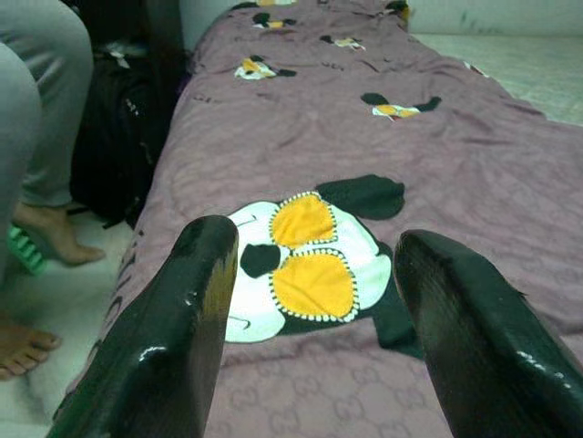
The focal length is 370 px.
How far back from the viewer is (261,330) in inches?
10.23

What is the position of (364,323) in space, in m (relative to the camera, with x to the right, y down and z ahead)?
(0.049, 0.073, 0.257)

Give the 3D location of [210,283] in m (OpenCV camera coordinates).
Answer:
(-0.016, 0.013, 0.072)

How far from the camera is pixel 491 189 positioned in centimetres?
42.7

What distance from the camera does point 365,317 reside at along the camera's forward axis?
26.6 centimetres

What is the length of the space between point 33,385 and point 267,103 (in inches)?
27.11

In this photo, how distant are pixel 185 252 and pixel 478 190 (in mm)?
419

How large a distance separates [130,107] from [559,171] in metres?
0.928

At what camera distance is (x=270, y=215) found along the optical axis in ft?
1.247

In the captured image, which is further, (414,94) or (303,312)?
(414,94)

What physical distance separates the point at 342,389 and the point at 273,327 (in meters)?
0.068

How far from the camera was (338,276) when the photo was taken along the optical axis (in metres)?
0.304

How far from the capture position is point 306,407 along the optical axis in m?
0.204

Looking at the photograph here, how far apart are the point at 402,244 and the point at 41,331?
892 mm

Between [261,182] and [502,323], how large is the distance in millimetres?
392

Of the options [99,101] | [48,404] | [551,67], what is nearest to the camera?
[48,404]

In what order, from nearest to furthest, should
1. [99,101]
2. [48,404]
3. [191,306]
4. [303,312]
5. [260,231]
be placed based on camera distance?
1. [191,306]
2. [303,312]
3. [260,231]
4. [48,404]
5. [99,101]

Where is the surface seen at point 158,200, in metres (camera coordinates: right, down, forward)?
(-0.157, -0.020, 0.432)

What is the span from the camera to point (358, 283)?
0.297 meters

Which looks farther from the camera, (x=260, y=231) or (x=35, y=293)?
(x=35, y=293)

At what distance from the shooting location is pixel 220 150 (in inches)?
20.26

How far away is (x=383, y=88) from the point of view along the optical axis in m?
0.737
